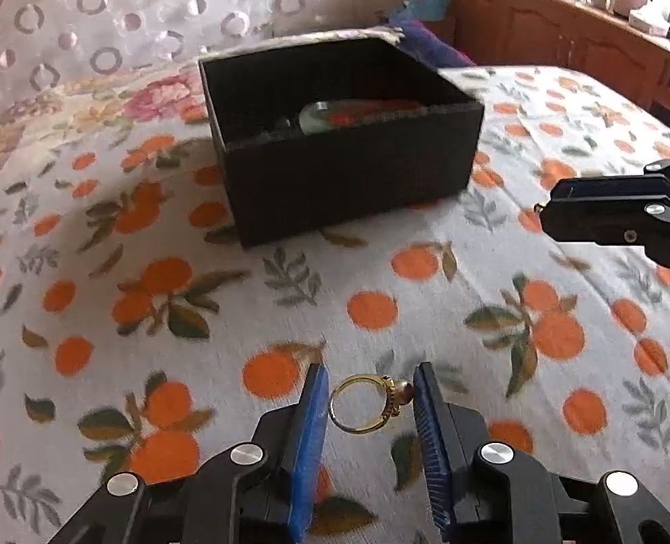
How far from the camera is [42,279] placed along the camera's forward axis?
0.188 meters

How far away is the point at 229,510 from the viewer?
63mm

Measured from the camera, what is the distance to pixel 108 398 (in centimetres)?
14.4

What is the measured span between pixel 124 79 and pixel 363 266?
129.0 cm

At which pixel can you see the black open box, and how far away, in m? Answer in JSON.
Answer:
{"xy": [346, 178], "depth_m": 0.186}

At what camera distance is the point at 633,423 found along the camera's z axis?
127 millimetres

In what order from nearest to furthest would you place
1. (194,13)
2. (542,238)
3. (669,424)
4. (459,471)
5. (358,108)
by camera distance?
1. (459,471)
2. (669,424)
3. (542,238)
4. (358,108)
5. (194,13)

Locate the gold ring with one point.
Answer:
[366,407]

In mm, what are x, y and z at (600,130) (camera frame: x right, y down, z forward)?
(228, -125, 290)

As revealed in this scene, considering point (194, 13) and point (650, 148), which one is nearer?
point (650, 148)

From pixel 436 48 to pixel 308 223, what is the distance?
3.987ft

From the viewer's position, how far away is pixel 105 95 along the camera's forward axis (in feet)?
3.316

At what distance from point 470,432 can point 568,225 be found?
98 millimetres

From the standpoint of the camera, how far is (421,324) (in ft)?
0.545

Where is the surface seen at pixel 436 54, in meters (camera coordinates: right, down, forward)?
(0.299, -0.674, 1.126)

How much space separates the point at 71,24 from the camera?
1368 mm

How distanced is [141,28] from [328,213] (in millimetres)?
1984

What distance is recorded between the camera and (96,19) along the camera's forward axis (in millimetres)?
1416

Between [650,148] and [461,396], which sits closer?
[461,396]
